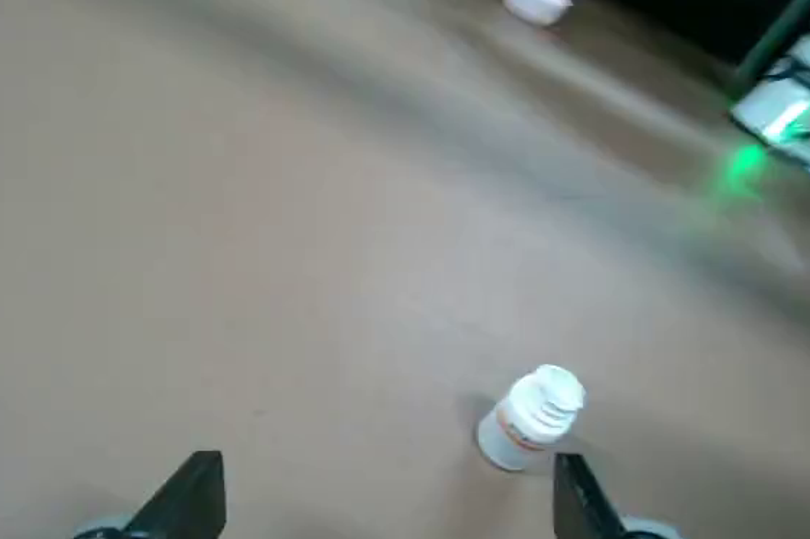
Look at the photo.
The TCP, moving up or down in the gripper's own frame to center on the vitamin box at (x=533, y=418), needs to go 3 centimeters down.
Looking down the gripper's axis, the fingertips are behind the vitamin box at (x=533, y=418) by 11 centimeters.
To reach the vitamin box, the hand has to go right.
